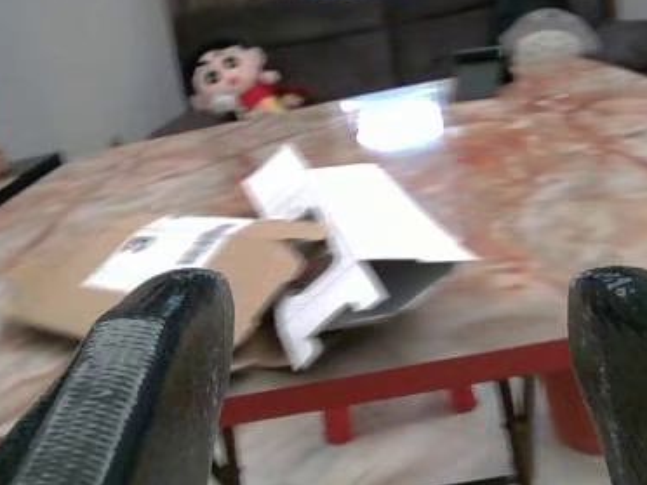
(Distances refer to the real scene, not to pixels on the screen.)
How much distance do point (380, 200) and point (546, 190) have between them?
15.6 centimetres

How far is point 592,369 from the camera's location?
0.307 feet

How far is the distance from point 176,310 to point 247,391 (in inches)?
11.64

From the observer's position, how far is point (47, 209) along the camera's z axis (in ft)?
2.831

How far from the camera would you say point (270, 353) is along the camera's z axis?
385mm

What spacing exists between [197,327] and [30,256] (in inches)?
26.40

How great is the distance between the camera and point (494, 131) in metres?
0.768

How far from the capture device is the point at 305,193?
554mm

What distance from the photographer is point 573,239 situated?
18.43 inches

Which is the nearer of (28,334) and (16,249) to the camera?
(28,334)

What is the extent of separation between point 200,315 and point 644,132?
0.654 metres

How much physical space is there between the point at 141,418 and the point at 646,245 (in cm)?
43.0

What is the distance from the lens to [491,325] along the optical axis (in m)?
0.388

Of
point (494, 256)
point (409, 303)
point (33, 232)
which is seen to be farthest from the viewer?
point (33, 232)

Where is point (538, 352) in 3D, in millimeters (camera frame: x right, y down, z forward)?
(110, 56, 361)

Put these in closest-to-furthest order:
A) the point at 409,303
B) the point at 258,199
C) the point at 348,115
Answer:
the point at 409,303 < the point at 258,199 < the point at 348,115

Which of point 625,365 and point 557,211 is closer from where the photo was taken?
point 625,365

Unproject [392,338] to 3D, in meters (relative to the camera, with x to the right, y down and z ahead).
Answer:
(0.039, 0.053, 0.397)

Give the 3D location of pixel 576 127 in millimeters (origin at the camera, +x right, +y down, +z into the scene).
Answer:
(259, -118, 715)

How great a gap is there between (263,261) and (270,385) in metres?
0.101

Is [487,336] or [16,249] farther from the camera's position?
[16,249]

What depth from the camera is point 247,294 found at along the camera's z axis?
1.384ft

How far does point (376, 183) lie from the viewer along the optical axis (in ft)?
1.766
